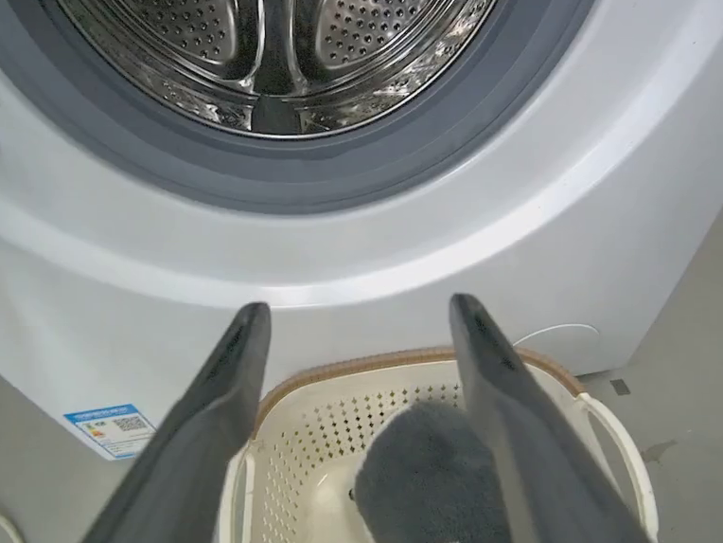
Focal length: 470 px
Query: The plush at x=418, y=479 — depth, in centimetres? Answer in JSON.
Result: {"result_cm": 38.1}
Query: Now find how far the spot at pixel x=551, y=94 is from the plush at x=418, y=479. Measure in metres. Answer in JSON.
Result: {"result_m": 0.307}
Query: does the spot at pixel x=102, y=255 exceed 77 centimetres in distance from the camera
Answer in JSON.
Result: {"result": false}
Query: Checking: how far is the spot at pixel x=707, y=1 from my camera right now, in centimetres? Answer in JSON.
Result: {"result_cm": 25.7}
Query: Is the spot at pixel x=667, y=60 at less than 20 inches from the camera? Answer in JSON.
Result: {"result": true}
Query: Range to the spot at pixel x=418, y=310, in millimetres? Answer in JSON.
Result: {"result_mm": 391}
